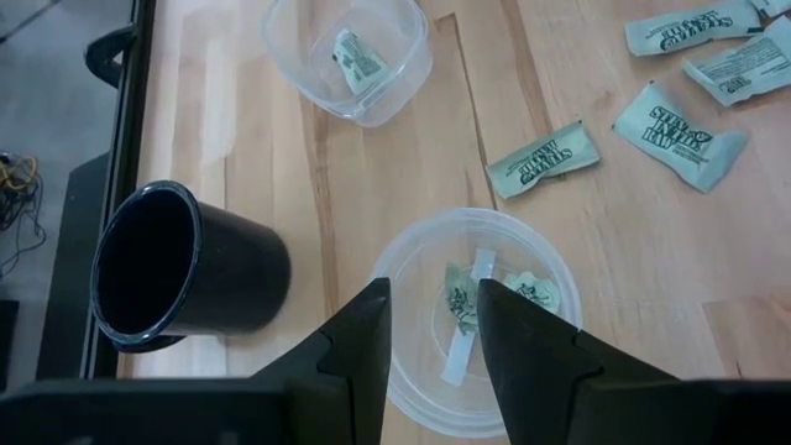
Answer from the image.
The side of the gripper that the green-and-white Stevia packet at (696, 152) is on is the right.
In the photo, the black cup is found to the left of the gripper.
To aim the arm at the stray packet at (660, 35), jog it 0.142 metres right and 0.081 metres up.
The forward distance from the fingertips along the tool axis to the stray packet at (660, 35) is 0.159 metres.
In this camera frame, the fingers aim at the green-and-white Stevia packet at (696, 152) once they move up.
